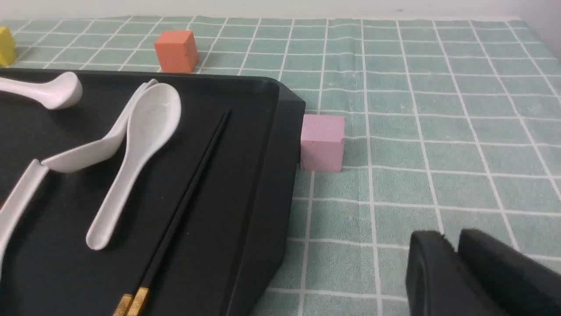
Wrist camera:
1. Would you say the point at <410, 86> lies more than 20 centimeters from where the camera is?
Yes.
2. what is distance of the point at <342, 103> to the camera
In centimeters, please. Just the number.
38.7
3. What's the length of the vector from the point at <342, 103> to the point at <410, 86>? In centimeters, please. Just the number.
7.6
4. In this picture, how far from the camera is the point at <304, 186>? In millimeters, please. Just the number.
308
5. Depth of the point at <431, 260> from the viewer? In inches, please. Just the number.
3.8
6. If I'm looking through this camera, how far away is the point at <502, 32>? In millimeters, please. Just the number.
478
